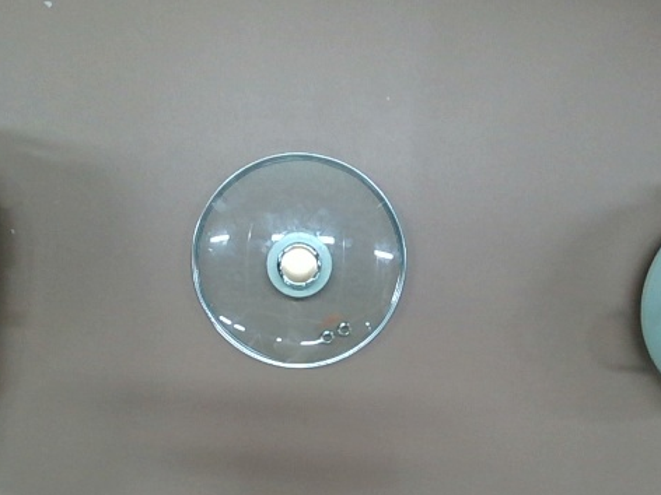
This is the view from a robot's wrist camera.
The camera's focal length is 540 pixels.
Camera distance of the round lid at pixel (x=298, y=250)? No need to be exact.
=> It's 59 cm away.
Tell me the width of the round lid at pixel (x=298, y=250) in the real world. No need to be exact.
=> roughly 24 cm
